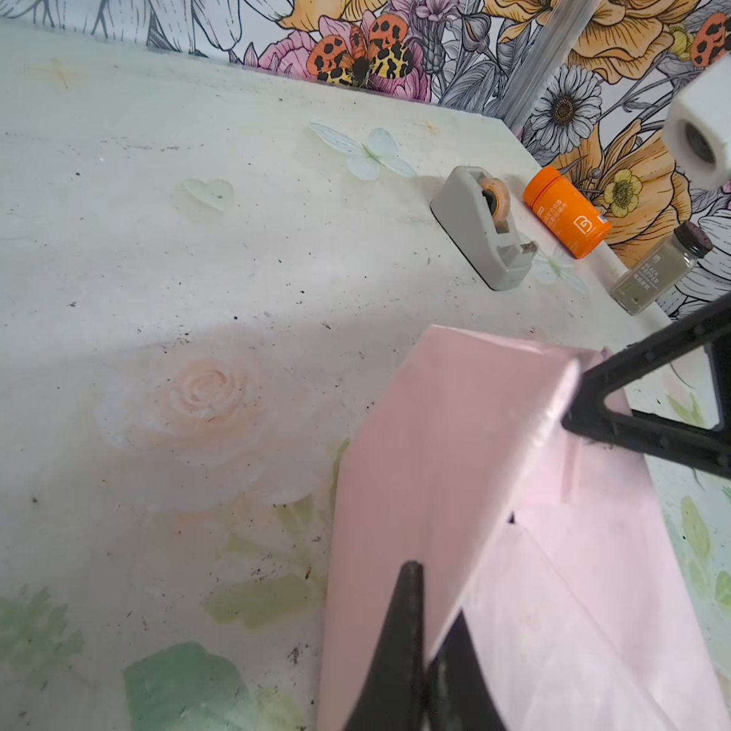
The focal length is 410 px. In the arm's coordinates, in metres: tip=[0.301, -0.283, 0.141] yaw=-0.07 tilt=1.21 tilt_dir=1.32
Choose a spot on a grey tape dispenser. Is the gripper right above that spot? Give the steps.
Grey tape dispenser: at (482, 227)
Where the gripper would land: (295, 658)
Gap right in the image ≈ 0.107 m
Gap up in the image ≈ 0.319 m
Image right, in the arm's axes = (cos(yaw), sin(yaw)) = (cos(-0.07), sin(-0.07)) = (0.998, -0.070)
Image up, in the arm's axes = (-sin(yaw), cos(yaw)) = (0.070, 0.998)
Move = gap right × image right + gap up × image up = 0.107 × (0.998, -0.070) + 0.319 × (0.070, 0.998) = (0.129, 0.311) m
New position = tip + move = (0.301, -0.283) + (0.129, 0.311) = (0.430, 0.028) m
Length of the move = √(0.129² + 0.311²) = 0.337 m
Lined up (within 0.02 m)? 0.337 ≥ 0.02, so no
